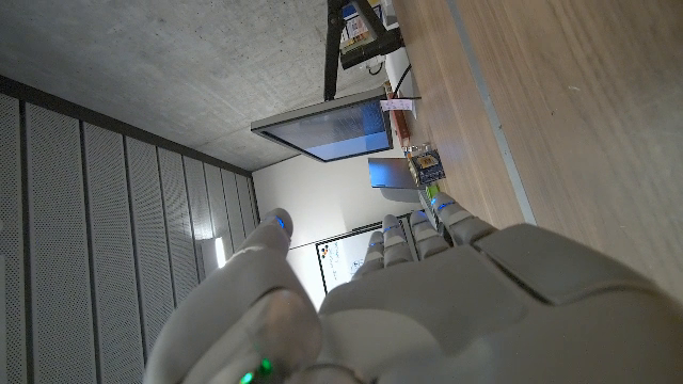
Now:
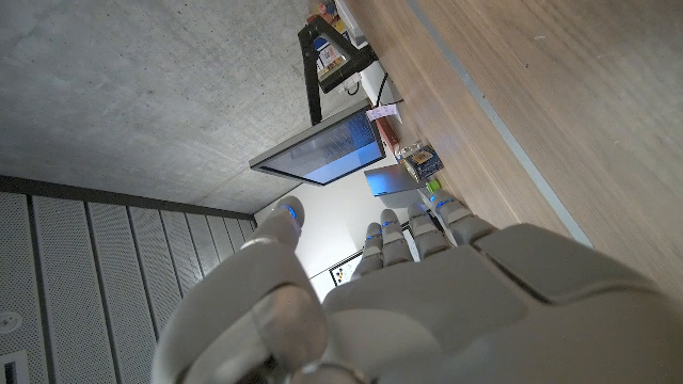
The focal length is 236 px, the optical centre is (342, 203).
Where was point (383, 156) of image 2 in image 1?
[390, 147]
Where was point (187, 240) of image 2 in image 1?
[181, 186]
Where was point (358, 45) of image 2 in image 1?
[387, 25]
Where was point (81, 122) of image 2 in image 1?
[84, 36]
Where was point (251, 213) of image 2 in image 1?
[249, 170]
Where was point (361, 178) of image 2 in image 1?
[363, 164]
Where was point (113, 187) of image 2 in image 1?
[112, 112]
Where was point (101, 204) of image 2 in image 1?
[98, 127]
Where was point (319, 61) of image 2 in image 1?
[345, 31]
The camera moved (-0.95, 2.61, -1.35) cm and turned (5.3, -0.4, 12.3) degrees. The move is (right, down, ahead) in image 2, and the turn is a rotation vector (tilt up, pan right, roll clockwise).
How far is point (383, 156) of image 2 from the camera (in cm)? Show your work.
In image 1: (390, 147)
Lens distortion: small
With the camera's turn undone = (390, 147) rotated by (-5.3, 0.4, -12.3) degrees = (380, 161)
Parallax in y = 161 - 156 = 5 px, too small to triangulate
Depth: about 116.8 cm
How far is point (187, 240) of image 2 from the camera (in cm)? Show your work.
In image 1: (181, 186)
Lens distortion: small
With the camera's turn undone = (181, 186) rotated by (-5.3, 0.4, -12.3) degrees = (185, 242)
Parallax in x = 185 - 187 = -2 px, too small to triangulate
Depth: about 170.6 cm
